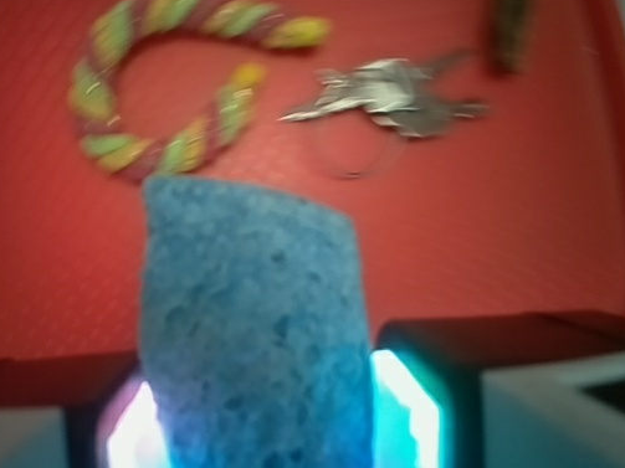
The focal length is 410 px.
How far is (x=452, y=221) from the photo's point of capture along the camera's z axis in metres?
0.22

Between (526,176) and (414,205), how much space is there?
0.222 feet

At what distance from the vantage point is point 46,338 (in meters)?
0.19

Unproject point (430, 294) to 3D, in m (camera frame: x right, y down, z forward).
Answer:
(0.063, 0.032, 0.223)

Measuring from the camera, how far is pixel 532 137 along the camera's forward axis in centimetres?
23.2

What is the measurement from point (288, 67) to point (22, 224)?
15.2 cm

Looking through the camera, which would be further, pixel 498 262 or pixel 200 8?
pixel 498 262

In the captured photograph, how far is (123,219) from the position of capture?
0.19 m

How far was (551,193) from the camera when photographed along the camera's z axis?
23.5cm

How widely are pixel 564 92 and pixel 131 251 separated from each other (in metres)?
0.25

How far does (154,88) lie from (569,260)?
0.24 metres

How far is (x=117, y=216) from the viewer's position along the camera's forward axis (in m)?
0.19

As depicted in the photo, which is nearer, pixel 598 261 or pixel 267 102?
pixel 267 102

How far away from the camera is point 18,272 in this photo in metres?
0.18

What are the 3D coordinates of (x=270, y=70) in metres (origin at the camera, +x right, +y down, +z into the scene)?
(-0.020, -0.082, 0.202)

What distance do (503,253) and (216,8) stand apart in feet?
0.64

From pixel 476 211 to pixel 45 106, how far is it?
0.743 ft

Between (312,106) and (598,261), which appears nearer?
(312,106)

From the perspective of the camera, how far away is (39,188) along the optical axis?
183 mm

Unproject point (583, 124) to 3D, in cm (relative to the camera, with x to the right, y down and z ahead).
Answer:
(15.6, -6.3, 23.9)

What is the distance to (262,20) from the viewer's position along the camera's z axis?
0.618ft
